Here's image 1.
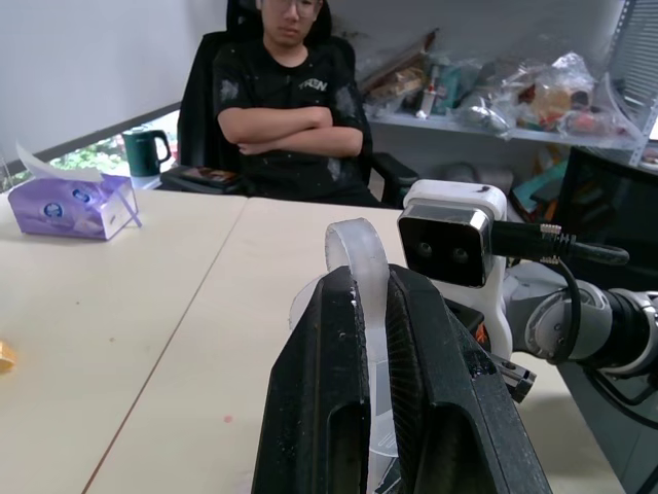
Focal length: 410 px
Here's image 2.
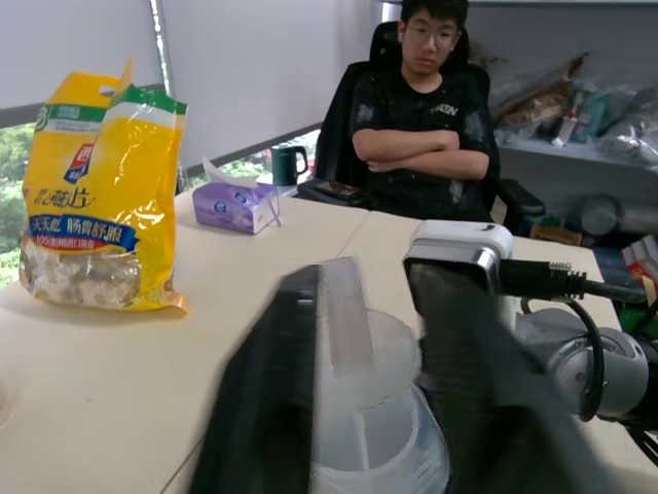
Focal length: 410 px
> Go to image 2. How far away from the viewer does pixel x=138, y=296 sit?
470 millimetres
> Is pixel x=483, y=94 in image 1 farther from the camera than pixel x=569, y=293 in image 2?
Yes
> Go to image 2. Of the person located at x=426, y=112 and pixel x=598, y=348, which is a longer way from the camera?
The person located at x=426, y=112
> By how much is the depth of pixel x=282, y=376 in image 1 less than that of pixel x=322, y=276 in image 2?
27 millimetres
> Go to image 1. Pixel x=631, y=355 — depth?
284 millimetres
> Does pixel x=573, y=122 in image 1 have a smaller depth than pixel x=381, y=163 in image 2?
No
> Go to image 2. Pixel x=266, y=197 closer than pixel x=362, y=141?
Yes
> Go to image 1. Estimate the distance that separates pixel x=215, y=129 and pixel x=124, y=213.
670 millimetres
